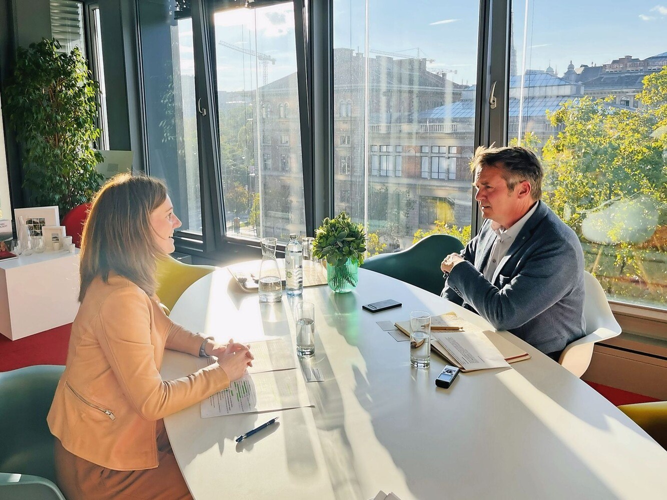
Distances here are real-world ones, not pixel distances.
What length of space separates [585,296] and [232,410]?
5.56 ft

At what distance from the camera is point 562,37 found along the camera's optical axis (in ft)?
10.2

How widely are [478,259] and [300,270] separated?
2.96 feet

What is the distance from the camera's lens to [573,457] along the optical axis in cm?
118

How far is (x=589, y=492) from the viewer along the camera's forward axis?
1.06m

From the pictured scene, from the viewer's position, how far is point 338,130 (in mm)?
4340

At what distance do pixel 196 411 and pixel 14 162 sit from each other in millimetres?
5363

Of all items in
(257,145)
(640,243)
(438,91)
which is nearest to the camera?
(640,243)

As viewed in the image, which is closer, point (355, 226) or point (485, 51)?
point (355, 226)

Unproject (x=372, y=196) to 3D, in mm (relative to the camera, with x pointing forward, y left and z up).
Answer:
(4191, -310, 427)

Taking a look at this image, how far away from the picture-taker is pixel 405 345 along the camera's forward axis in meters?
1.84

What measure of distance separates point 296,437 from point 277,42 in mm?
3911

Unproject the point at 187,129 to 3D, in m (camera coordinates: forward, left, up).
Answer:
(5.37, 1.48, 1.22)

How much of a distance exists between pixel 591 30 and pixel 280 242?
9.63 ft

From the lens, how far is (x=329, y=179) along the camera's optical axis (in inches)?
176

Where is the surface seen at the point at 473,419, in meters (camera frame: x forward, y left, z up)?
(1.35, -0.36, -0.43)

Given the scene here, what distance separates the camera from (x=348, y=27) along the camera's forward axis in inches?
161

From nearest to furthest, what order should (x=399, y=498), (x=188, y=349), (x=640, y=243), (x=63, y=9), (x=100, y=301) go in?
(x=399, y=498) → (x=100, y=301) → (x=188, y=349) → (x=640, y=243) → (x=63, y=9)

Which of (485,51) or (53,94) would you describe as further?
(53,94)

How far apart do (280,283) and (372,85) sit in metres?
2.22

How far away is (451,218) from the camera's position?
12.3 feet

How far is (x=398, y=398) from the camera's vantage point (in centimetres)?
146

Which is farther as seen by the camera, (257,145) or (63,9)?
(63,9)
